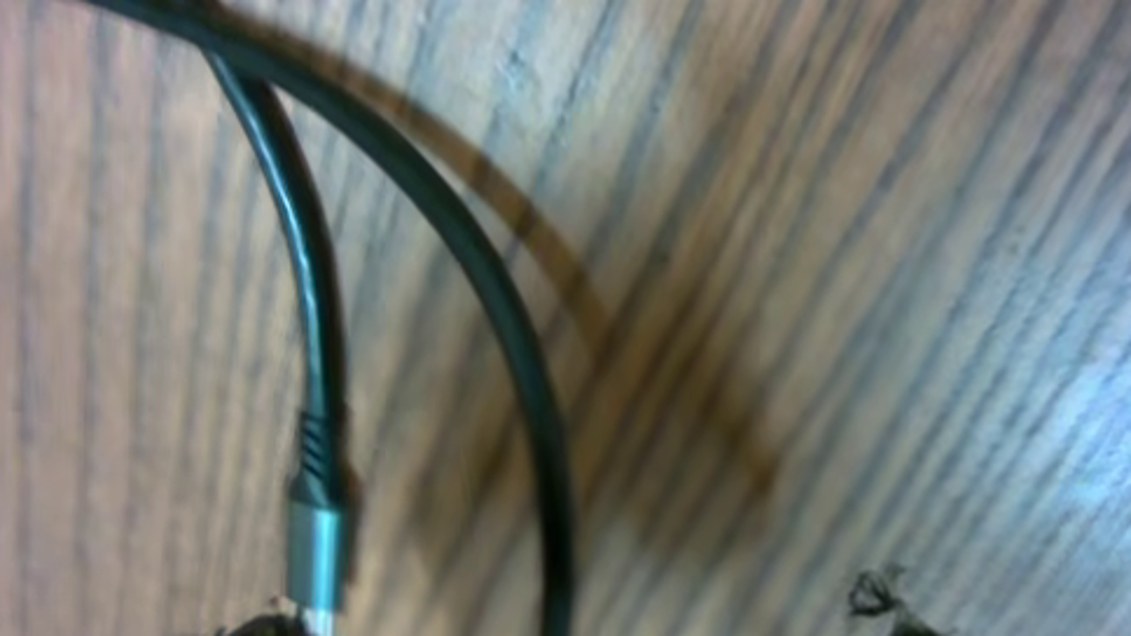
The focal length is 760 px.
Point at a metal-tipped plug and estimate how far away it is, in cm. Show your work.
Position in the image: (321, 487)
Edge pixels: (288, 525), (352, 528)
Span in pixels = √((352 - 288)² + (528 - 525)²) = 64 px
Actual span ≈ 1.1 cm
Depth = focal length · actual span / span in pixels = 760 · 1.1 / 64 = 13.1 cm
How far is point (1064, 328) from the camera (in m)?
0.105
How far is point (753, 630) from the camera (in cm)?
12.8
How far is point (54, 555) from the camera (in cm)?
14.3
